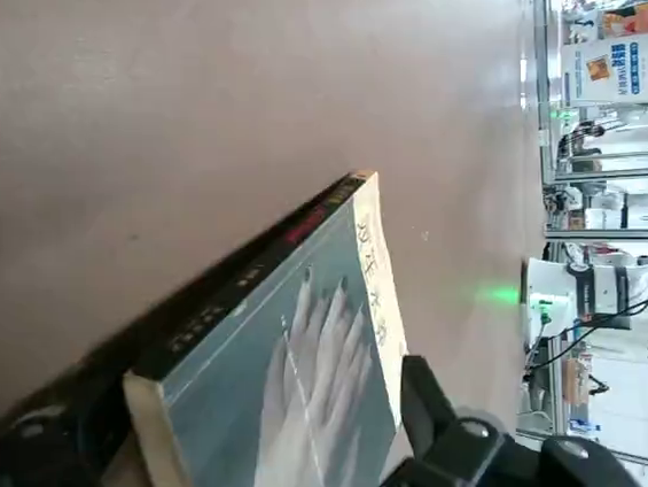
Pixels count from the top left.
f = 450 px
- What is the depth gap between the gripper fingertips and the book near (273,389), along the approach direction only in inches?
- 0.2 in
